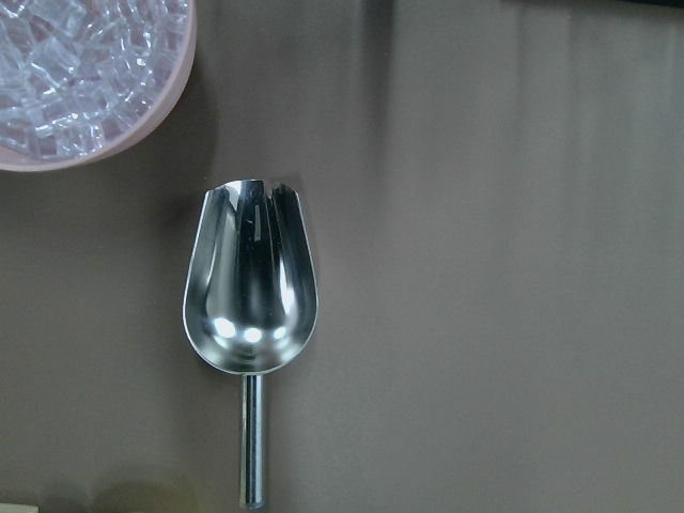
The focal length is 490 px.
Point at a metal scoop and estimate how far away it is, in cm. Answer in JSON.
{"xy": [250, 305], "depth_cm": 36.2}
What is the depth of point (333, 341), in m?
0.399
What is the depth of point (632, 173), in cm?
39.5
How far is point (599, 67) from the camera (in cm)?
39.0
